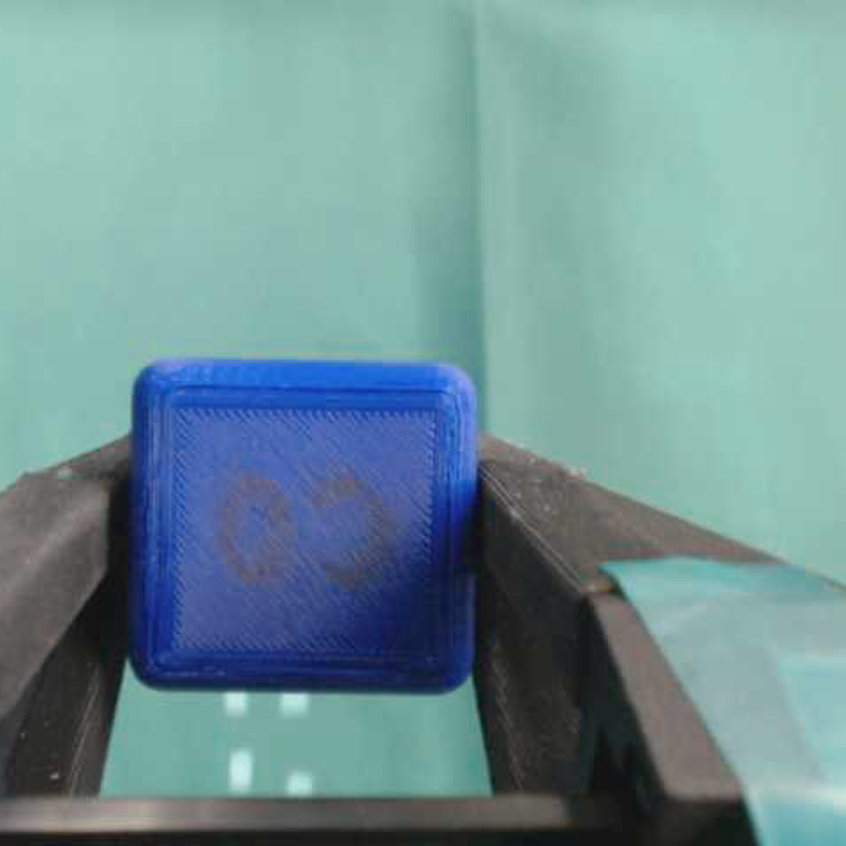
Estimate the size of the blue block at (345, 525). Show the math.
True size ≈ 4.1 cm
Edges: (133, 522), (468, 528)
Size in pixels = √((468 - 133)² + (528 - 522)²) = 335 px
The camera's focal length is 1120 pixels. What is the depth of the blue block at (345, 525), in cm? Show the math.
Depth = focal length · true size / size in pixels = 1120 · 4.1 / 335 = 13.7 cm
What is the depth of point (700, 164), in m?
0.49
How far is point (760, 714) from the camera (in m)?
0.09
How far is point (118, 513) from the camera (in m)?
0.14
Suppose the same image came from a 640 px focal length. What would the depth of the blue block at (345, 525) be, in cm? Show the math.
Depth = focal length · true size / size in pixels = 640 · 4.1 / 335 = 7.8 cm
